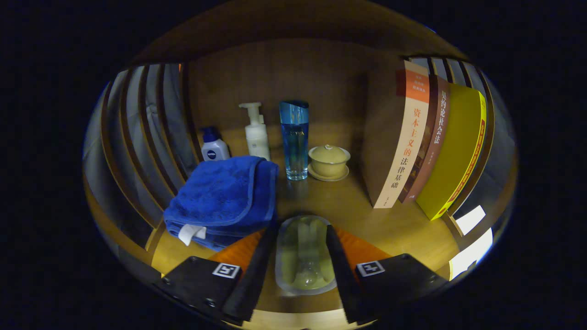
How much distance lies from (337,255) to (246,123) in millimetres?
328

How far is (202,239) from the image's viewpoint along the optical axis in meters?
0.152

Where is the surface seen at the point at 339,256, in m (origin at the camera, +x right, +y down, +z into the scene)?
(0.029, 0.068, 0.084)

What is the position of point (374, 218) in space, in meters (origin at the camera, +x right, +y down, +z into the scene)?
(0.129, 0.092, 0.215)

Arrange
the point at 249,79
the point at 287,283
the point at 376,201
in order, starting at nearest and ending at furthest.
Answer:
1. the point at 287,283
2. the point at 376,201
3. the point at 249,79

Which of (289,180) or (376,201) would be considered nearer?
(376,201)

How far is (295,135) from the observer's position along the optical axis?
0.265m

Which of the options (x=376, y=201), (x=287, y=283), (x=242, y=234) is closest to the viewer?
(x=287, y=283)

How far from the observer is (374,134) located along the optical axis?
250 millimetres

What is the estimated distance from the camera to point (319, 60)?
0.755ft

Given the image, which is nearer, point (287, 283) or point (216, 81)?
point (287, 283)

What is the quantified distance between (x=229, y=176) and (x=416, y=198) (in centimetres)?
34.5

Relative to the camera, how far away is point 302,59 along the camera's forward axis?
0.229 metres

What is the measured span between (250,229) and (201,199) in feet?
0.285

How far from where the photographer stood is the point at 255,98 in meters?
0.279

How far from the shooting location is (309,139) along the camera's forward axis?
33.9 cm

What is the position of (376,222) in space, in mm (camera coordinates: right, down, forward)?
(130, 96, 209)

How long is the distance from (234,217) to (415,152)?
26.0cm

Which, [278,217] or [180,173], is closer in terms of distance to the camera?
[278,217]

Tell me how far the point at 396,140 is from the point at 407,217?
0.524 ft

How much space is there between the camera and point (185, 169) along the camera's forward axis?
28.4 centimetres

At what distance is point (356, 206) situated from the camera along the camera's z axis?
24.6 centimetres

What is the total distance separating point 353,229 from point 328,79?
329mm
